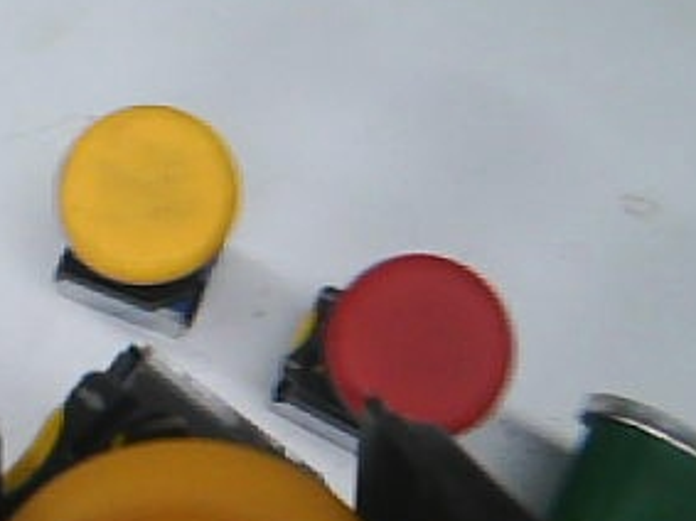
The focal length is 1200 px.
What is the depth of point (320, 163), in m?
0.33
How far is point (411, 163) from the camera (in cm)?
33.1
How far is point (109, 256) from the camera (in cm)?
24.5
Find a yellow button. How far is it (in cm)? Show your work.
Position in the image: (148, 185)
Endpoints: (60, 195), (237, 195)
Size in pixels = 237 - 60 = 177 px
Actual size ≈ 3.6 cm
Depth = focal length * actual size / size in pixels = 1200 * 3.6 / 177 = 24.4 cm
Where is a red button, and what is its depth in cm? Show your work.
Position in the image: (421, 342)
Endpoints: (329, 322), (510, 356)
Size in pixels = sqrt((510 - 329)^2 + (356 - 322)^2) = 184 px
Actual size ≈ 3.7 cm
Depth = focal length * actual size / size in pixels = 1200 * 3.7 / 184 = 24.1 cm
